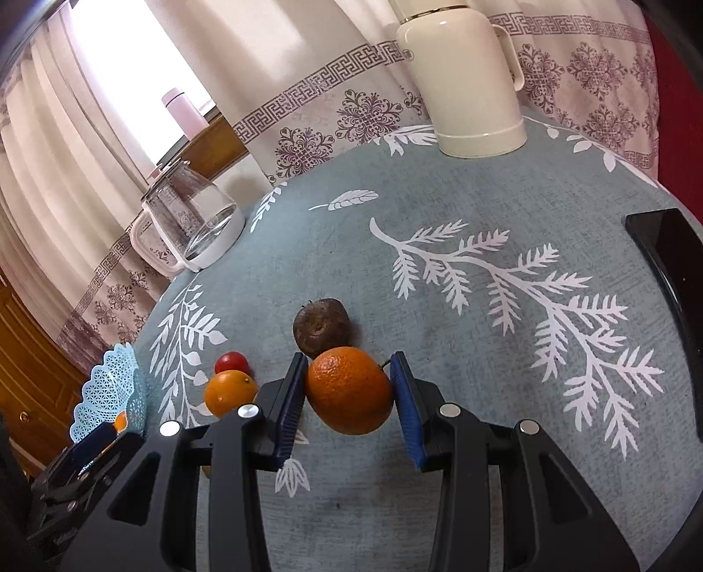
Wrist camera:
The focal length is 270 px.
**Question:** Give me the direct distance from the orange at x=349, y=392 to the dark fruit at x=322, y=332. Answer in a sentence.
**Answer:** The orange at x=349, y=392 and the dark fruit at x=322, y=332 sit about 7.9 cm from each other.

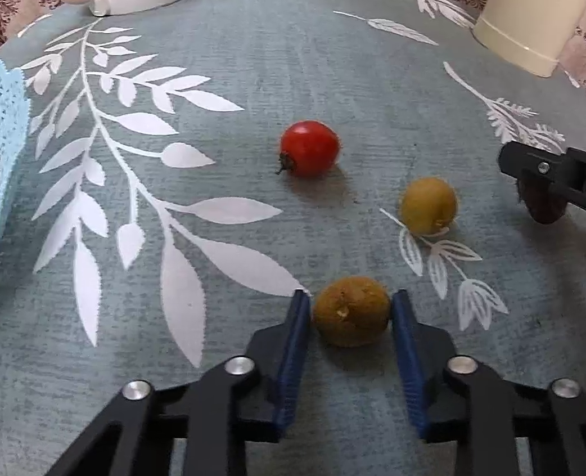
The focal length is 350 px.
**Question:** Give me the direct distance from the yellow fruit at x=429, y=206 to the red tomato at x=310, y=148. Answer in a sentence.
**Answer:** The yellow fruit at x=429, y=206 and the red tomato at x=310, y=148 sit about 6.1 cm from each other.

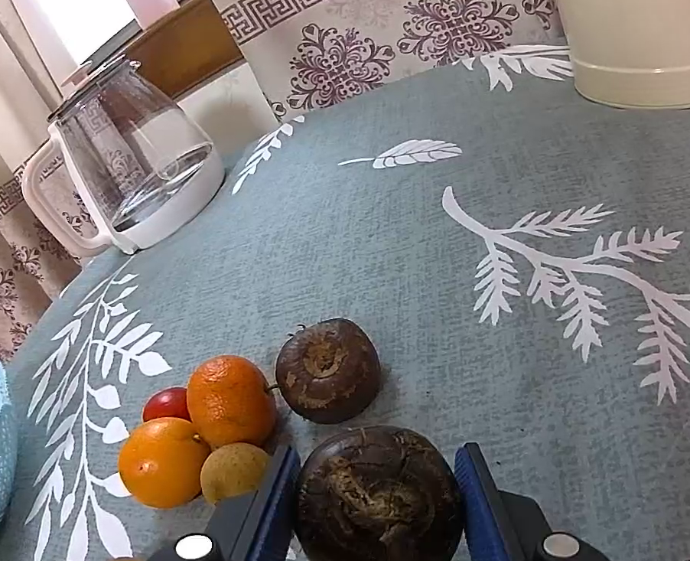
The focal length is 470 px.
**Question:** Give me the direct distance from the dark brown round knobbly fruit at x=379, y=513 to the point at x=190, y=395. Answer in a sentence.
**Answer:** The dark brown round knobbly fruit at x=379, y=513 and the point at x=190, y=395 sit about 11.3 cm from each other.

